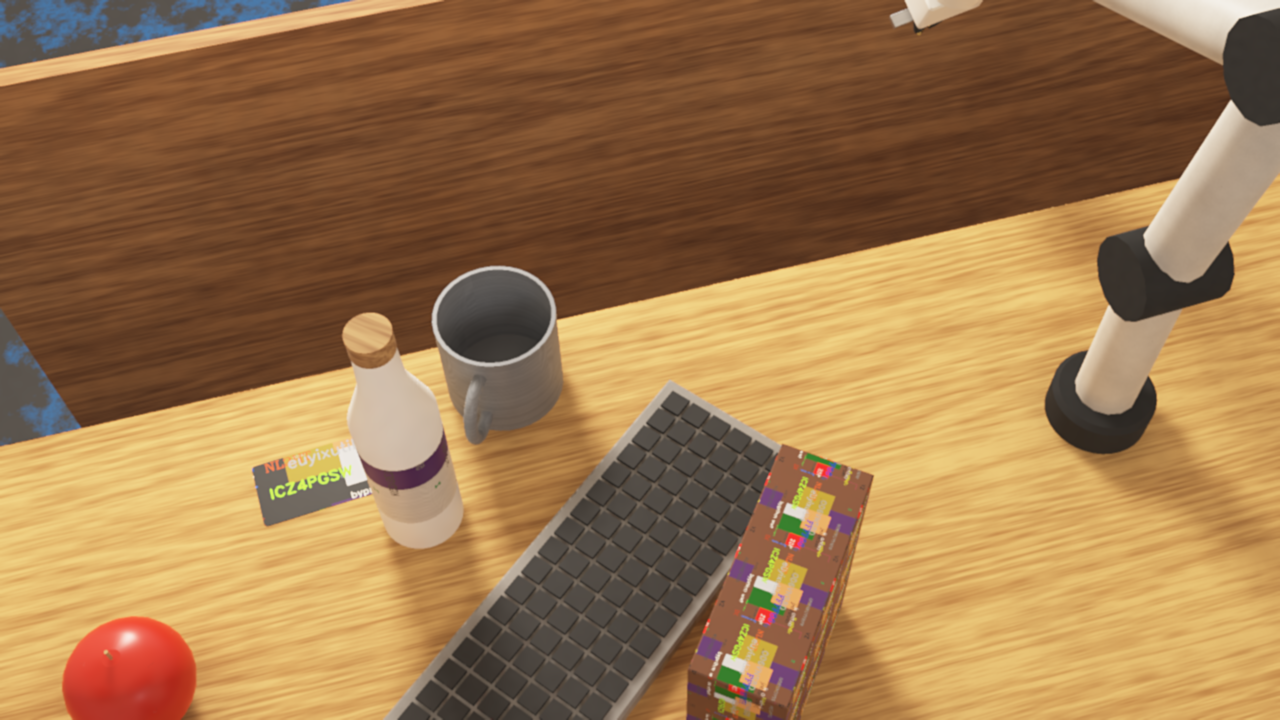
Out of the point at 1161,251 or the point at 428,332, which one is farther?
the point at 428,332

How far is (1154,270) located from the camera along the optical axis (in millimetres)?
888

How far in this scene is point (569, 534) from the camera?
1.002 meters

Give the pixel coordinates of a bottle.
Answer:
[400,439]

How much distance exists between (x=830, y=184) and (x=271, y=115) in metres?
0.594

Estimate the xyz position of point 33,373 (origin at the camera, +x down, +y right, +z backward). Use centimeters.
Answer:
(2.0, -90.2, -206.8)

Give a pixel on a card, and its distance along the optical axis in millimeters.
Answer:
[310,481], 1048 millimeters

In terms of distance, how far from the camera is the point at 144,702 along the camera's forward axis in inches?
34.95

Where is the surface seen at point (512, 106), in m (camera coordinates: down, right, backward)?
(-0.231, -0.116, -1.268)

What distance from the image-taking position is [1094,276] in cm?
114.5

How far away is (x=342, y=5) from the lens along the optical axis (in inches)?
45.20

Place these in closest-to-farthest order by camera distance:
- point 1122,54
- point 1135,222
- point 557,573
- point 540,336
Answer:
point 557,573 → point 540,336 → point 1135,222 → point 1122,54

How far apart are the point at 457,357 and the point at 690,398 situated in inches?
7.30

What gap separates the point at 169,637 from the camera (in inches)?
36.06

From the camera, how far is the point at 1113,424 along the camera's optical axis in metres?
1.025

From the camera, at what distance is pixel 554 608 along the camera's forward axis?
0.973m

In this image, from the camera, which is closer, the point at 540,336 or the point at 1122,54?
the point at 540,336

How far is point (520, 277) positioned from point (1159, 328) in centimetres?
45.6

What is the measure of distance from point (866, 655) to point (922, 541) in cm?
10.0
